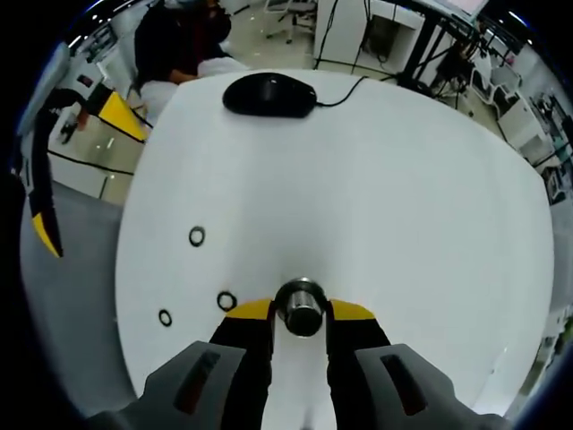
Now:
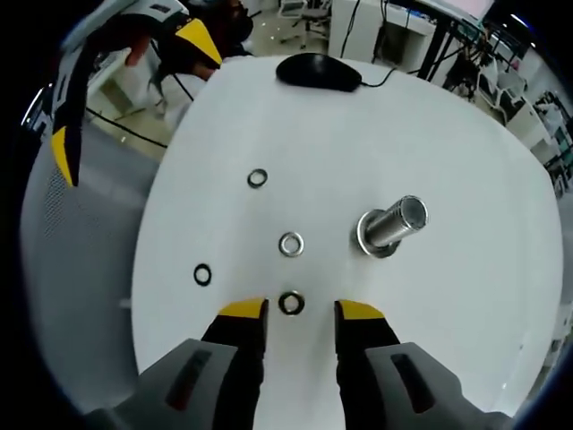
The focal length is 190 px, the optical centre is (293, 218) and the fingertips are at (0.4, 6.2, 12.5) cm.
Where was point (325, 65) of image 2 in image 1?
[276, 89]
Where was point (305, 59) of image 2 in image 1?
[255, 82]
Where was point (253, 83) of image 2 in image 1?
[201, 114]
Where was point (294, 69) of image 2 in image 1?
[241, 96]
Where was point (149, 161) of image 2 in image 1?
[114, 207]
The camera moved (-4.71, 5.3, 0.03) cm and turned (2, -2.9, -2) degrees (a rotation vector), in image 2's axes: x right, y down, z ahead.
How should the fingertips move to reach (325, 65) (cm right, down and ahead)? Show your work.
In image 1: (276, 89)
Lens distortion: too large to triangulate
Depth by eye ≈ 17.9 cm
Right of the camera ≈ 4.0 cm
Down from the camera ≈ -19.2 cm
Offset = (right, down, depth) - fingertips = (4.0, -19.2, 17.9) - (0.4, 6.2, 12.5) = (3.6, -25.4, 5.4) cm
Between the fingers? no
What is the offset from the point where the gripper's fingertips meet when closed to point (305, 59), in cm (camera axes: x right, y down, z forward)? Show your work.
In image 1: (255, 82)
Lens distortion: too large to triangulate
Depth by eye ≈ 17.8 cm
Right of the camera ≈ 1.5 cm
Down from the camera ≈ -20.2 cm
Offset = (right, down, depth) - fingertips = (1.5, -20.2, 17.8) - (0.4, 6.2, 12.5) = (1.1, -26.4, 5.3) cm
Between the fingers? no
